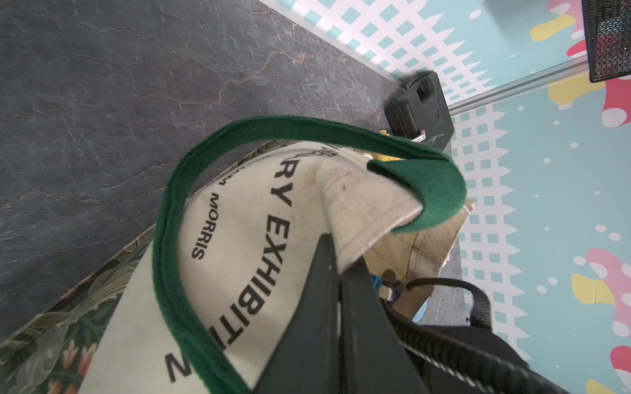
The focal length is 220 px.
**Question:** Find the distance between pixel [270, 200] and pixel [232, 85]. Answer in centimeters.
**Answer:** approx 24.9 centimeters

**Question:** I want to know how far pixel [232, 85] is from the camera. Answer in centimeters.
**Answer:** That's 30.0 centimeters.

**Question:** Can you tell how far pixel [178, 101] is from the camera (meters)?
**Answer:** Close to 0.258 meters.

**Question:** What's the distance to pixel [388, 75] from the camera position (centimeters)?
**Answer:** Close to 55.1 centimeters.

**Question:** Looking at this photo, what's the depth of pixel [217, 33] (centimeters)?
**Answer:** Roughly 29.0 centimeters from the viewpoint.

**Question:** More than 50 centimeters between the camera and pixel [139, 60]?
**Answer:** No

